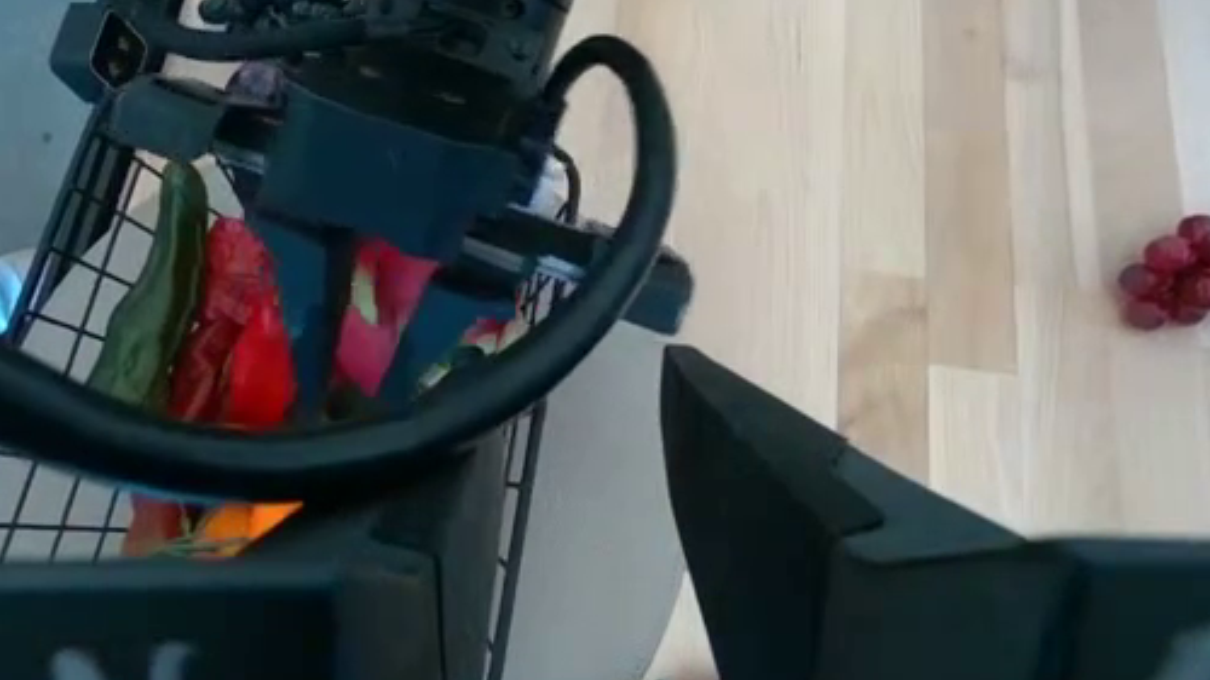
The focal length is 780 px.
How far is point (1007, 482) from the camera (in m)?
0.398
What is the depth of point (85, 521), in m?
0.404
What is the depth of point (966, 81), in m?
0.471
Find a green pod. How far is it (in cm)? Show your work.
Position in the image: (153, 313)
Opposite edges: (137, 276), (197, 297)
Size in the image = √((197 - 137)² + (297 - 276)²) = 64 px
Physical size ≈ 2.8 cm
Distance from the camera = focal length × physical size / size in the image = 780 × 2.8 / 64 = 34.1 cm
